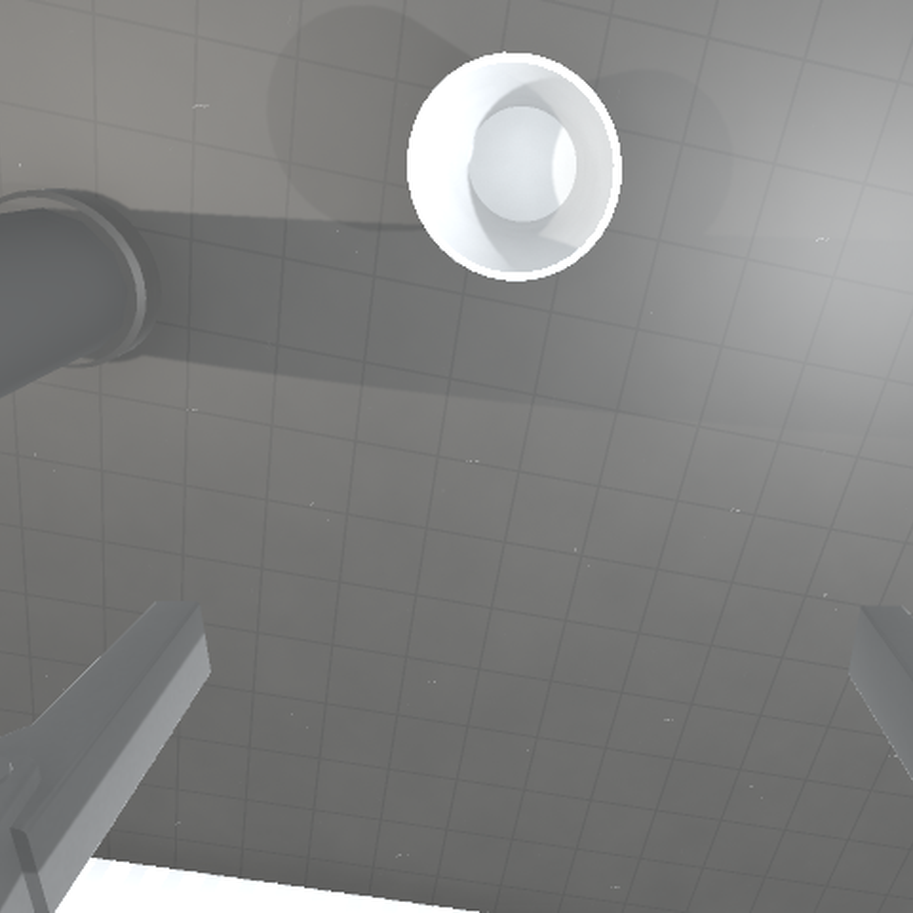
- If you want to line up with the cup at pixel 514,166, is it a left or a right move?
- Left, no doubt.
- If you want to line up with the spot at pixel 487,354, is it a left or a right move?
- Left, no doubt.
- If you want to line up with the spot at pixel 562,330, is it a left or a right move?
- Right, no doubt.
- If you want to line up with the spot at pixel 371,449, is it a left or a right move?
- Left, no doubt.
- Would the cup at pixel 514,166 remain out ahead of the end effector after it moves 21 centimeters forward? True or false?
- true
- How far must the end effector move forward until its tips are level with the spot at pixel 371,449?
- Roughly 33.2 centimeters ahead of the tips.
